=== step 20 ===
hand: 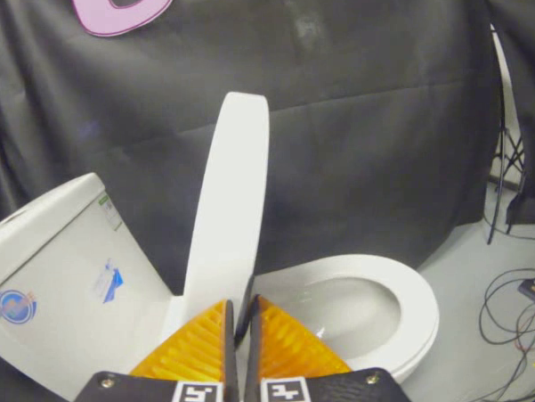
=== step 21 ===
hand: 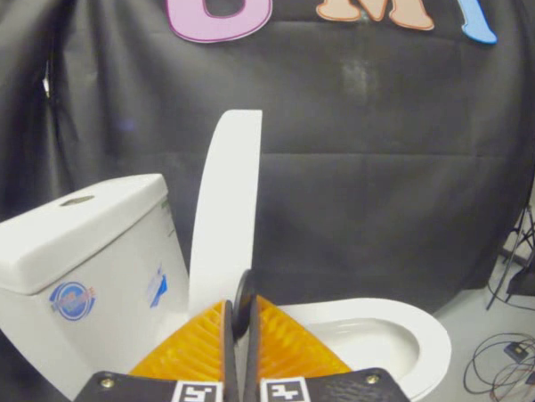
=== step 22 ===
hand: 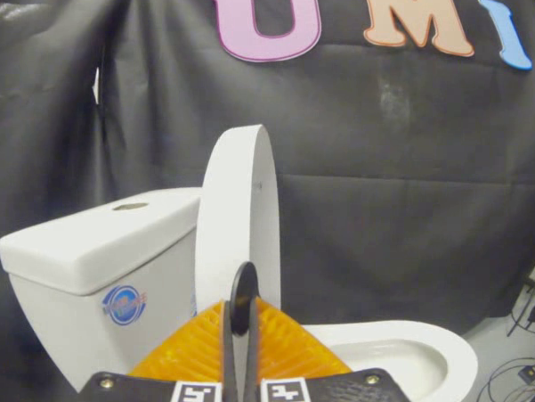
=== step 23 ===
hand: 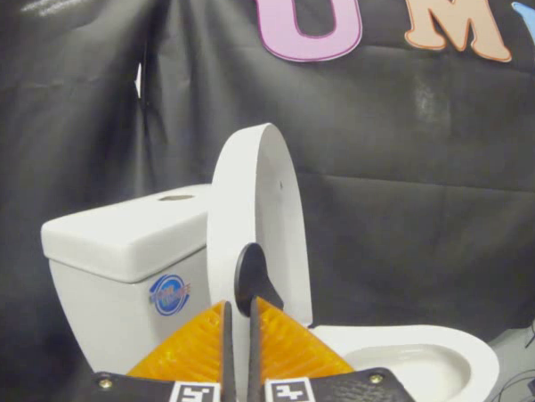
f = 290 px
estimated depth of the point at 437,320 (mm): 677
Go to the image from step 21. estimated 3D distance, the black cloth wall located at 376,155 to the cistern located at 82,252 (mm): 684
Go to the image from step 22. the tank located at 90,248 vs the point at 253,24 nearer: tank located at 90,248
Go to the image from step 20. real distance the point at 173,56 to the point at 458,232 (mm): 1260
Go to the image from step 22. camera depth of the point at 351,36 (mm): 620
